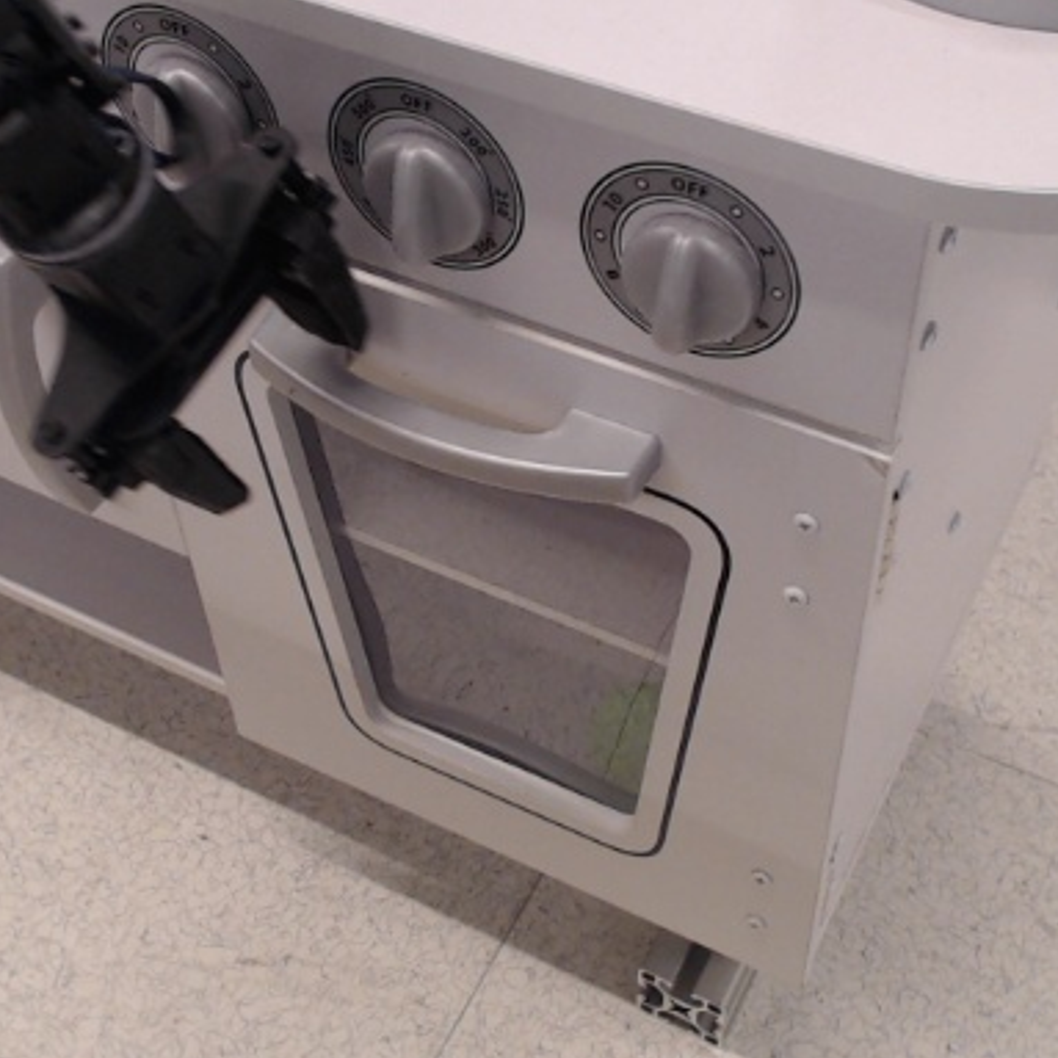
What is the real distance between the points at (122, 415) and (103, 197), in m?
0.067
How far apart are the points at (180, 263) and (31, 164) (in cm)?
5.5
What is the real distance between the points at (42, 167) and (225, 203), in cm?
7.3
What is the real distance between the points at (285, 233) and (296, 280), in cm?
1.7
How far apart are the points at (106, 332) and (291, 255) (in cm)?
5.2
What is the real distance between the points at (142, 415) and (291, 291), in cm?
6.0
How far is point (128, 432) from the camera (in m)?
0.427
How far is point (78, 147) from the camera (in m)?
0.366
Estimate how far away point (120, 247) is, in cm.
38.0
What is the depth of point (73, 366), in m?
0.424
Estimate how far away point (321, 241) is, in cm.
44.4
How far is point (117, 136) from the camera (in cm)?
39.1
